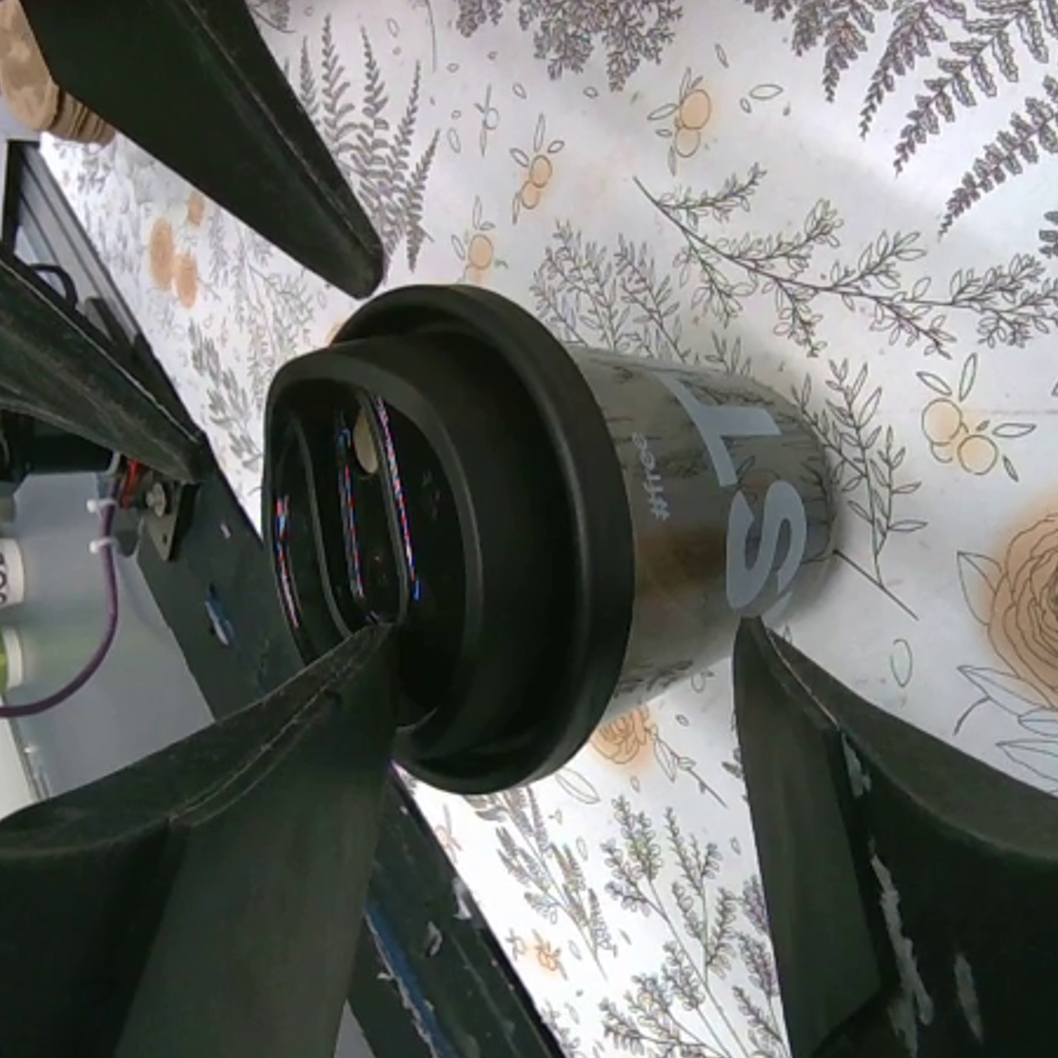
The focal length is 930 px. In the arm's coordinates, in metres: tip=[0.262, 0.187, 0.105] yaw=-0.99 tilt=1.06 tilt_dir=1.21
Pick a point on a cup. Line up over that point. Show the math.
Cup: pixel (567, 518)
Going straight down, the gripper lands at: (568, 646)
Error right in the picture ≈ 0.008 m
Error up in the picture ≈ 0.021 m
Picture right, in the arm's axes = (cos(yaw), sin(yaw)) = (cos(-0.99), sin(-0.99)) = (0.549, -0.836)
Picture up, in the arm's axes = (-sin(yaw), cos(yaw)) = (0.836, 0.549)
Move = error right × picture right + error up × picture up = 0.008 × (0.549, -0.836) + 0.021 × (0.836, 0.549) = (0.022, 0.005) m
Goal = tip + move = (0.262, 0.187) + (0.022, 0.005) = (0.284, 0.192) m
Distance to move = √(0.022² + 0.005²) = 0.023 m
Lined up before moving (within 0.02 m)? 0.023 ≥ 0.02, so no
